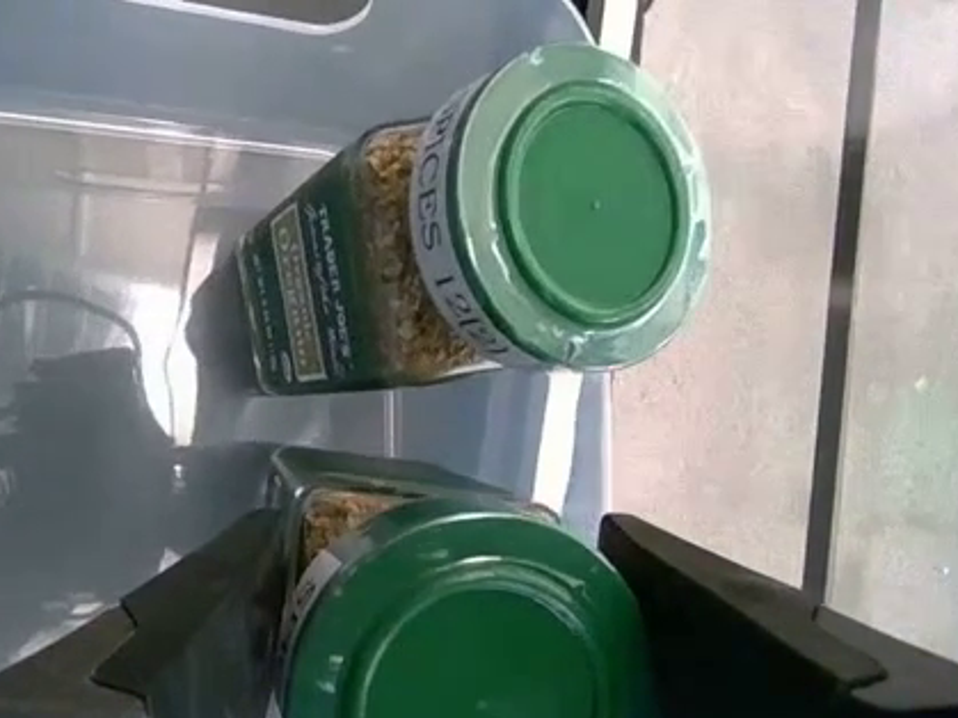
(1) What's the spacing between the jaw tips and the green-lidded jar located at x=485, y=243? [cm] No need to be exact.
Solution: roughly 5 cm
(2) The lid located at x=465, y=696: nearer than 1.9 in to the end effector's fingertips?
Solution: Yep
